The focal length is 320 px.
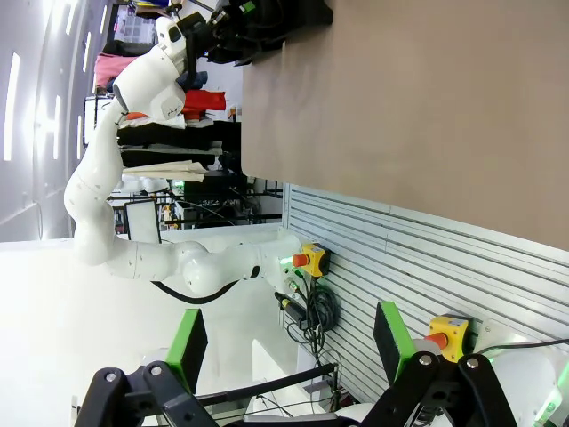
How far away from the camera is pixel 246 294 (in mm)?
1255

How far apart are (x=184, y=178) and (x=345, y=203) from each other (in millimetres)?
1428

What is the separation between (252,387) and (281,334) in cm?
67.0

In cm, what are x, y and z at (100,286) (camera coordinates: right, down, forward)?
(-66.9, 24.5, 103.8)

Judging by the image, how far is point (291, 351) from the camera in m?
1.27

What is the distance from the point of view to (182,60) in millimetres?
569

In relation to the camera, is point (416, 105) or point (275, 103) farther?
point (275, 103)

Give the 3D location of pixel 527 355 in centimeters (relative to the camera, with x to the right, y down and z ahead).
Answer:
(40.2, 22.1, 38.2)

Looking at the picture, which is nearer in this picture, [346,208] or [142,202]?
[346,208]

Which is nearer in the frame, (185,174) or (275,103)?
(275,103)

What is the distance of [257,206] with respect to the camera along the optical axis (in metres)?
3.37

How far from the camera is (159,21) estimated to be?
0.52 m

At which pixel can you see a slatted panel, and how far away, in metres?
(400, 258), 0.694 metres

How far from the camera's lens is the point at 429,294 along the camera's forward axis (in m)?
0.62

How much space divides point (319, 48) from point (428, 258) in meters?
0.52

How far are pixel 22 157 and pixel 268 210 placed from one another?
3.39 meters

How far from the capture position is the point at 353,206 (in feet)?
2.75

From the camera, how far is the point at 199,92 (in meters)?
2.04
